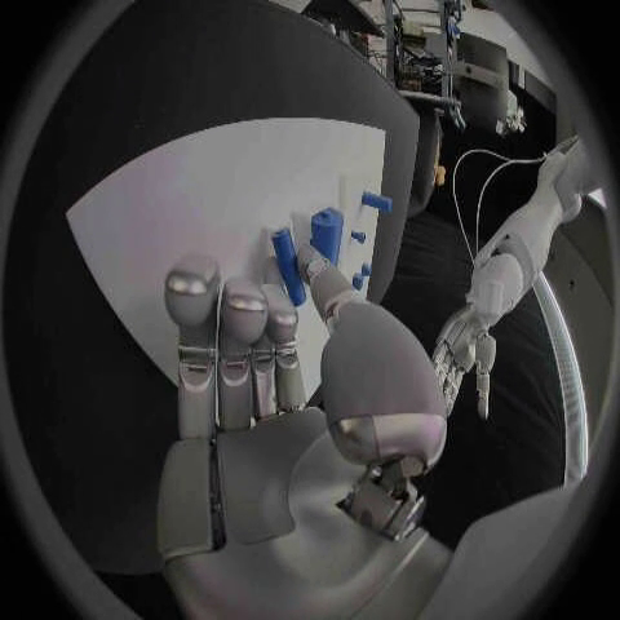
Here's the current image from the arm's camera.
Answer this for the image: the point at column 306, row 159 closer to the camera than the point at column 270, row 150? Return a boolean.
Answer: False
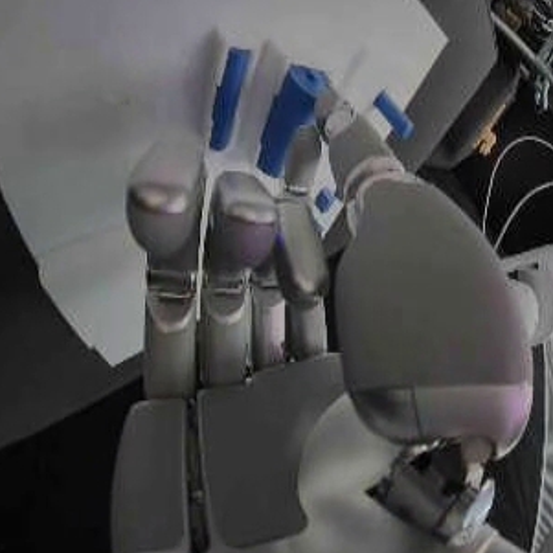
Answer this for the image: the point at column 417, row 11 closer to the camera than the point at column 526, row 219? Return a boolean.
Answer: True
